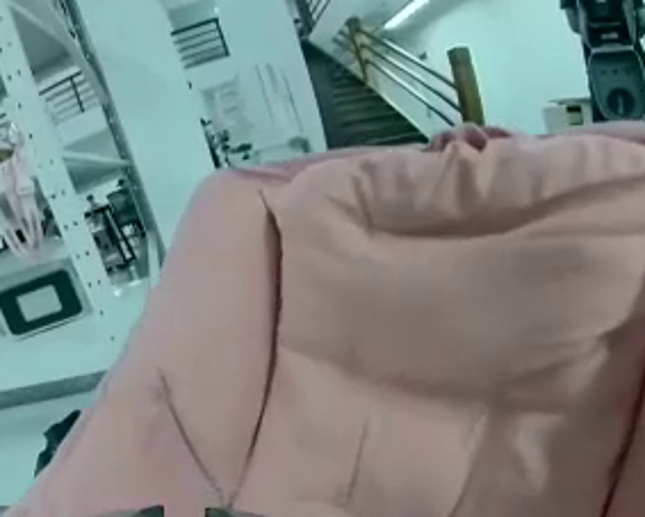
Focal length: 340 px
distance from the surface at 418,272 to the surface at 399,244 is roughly 2.8 centimetres
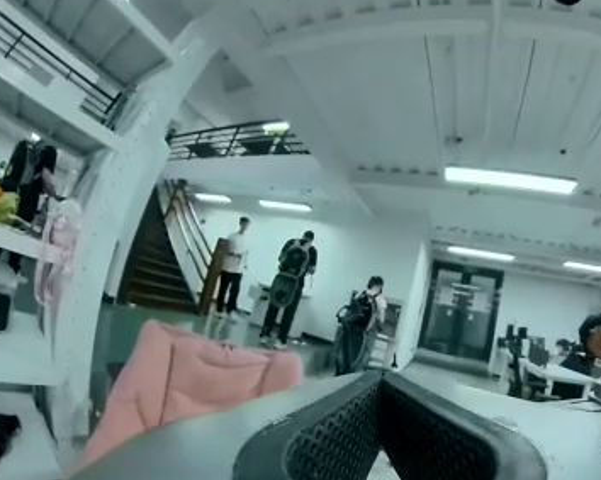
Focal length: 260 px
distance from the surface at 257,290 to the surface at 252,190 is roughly 219.8 centimetres
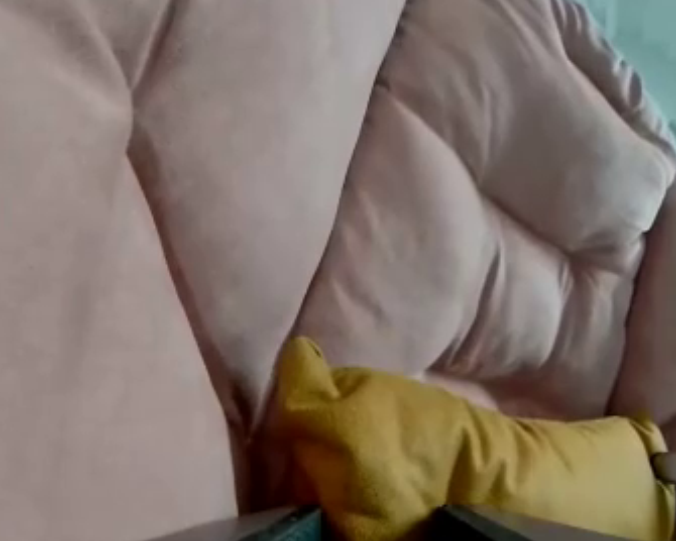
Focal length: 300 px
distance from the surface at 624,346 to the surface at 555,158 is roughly 20.9 centimetres
